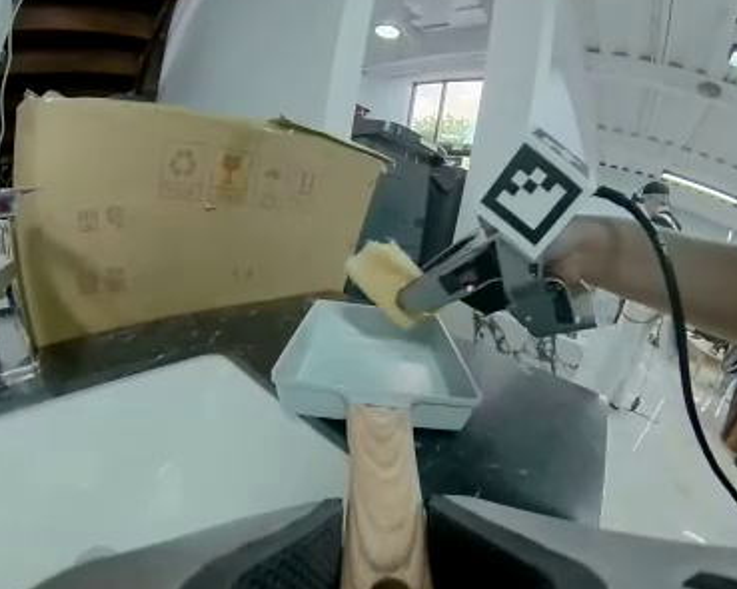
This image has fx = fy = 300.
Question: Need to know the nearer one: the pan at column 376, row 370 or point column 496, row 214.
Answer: Point column 496, row 214

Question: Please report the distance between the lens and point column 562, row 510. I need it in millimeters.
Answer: Roughly 147 millimeters

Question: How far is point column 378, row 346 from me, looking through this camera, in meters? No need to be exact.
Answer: Roughly 0.37 meters

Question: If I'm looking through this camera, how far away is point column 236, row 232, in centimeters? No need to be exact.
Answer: Roughly 42 centimeters

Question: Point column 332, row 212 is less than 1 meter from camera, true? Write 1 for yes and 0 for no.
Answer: 1

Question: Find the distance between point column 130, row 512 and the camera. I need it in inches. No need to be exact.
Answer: Roughly 5 inches

